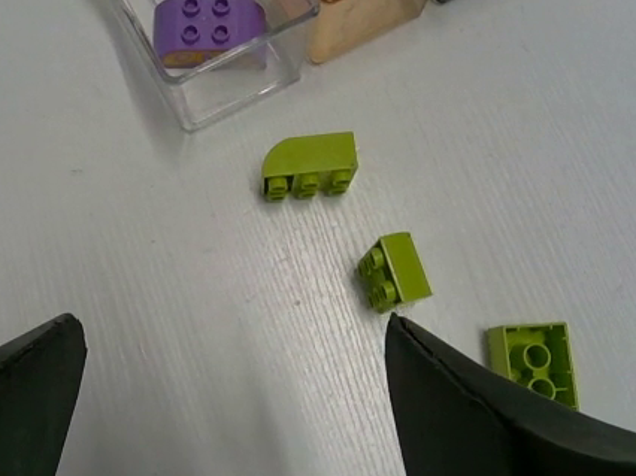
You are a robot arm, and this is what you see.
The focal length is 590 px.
**What direction, left or right, puts the gripper in line with the purple lego at (211, 29)?
[A] right
[B] left**
[B] left

**Guess how far the purple lego at (211, 29) is from the lens.
[A] 43.5 cm
[B] 30.8 cm**
[B] 30.8 cm

